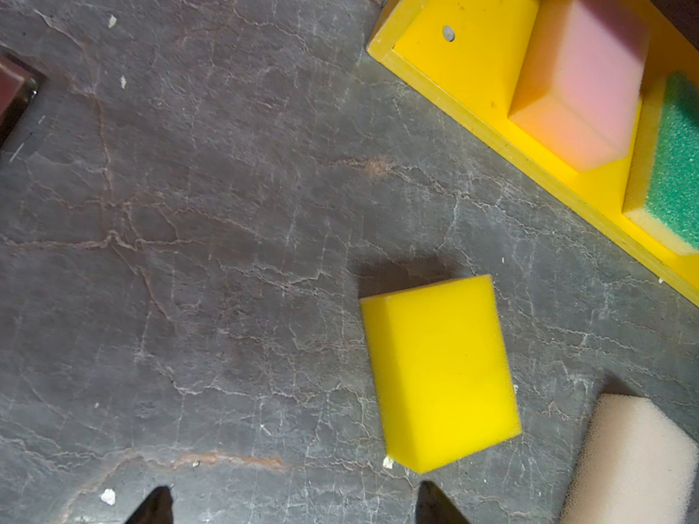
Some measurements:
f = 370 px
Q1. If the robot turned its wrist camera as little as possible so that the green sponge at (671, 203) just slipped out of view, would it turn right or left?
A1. left

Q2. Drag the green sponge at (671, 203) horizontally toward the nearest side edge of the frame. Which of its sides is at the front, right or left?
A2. right

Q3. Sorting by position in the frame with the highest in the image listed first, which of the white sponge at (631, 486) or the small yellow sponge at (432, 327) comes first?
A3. the small yellow sponge

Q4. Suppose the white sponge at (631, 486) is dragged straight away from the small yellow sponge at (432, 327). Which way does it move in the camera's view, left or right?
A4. right

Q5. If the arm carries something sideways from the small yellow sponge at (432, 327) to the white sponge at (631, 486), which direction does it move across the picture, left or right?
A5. right

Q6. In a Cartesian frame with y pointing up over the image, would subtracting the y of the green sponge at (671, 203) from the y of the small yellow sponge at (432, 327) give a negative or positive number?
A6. negative

